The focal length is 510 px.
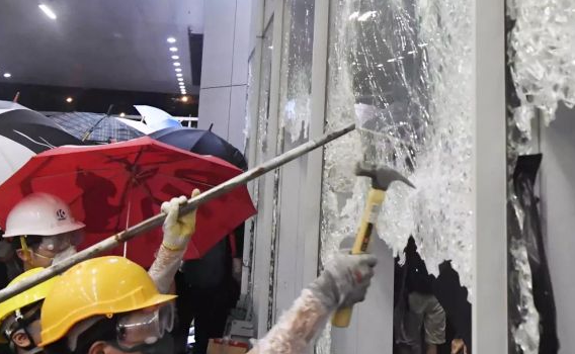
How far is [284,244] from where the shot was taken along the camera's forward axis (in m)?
2.49

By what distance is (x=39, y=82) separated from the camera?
13.8 meters

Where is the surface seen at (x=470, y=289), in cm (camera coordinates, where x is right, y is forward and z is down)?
(27, 76, 17)

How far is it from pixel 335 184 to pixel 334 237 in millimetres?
165

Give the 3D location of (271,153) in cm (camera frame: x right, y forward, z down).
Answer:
(-9, 295, -13)

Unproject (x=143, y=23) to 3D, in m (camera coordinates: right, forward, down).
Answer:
(-2.50, 9.10, -2.65)

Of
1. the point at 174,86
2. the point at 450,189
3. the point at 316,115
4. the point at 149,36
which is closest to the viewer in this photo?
the point at 450,189

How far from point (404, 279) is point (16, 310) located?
4.35ft

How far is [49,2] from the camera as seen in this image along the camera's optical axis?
8.24 meters

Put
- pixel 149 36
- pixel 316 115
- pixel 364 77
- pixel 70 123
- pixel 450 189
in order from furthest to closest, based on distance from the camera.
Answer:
pixel 149 36, pixel 70 123, pixel 316 115, pixel 364 77, pixel 450 189

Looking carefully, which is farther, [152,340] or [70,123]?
[70,123]

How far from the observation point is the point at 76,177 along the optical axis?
2.28 metres

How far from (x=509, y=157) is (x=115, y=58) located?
11596 mm

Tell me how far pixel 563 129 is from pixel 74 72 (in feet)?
43.6

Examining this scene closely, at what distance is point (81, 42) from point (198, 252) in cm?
916

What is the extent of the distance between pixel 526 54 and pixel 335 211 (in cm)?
94

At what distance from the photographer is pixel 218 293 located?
4098mm

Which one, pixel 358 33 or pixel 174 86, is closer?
pixel 358 33

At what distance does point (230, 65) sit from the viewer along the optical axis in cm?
599

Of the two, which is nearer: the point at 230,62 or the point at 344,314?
the point at 344,314

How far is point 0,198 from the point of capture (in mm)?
2253

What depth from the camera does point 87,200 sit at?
7.72 ft

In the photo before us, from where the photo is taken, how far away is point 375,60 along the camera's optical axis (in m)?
1.37
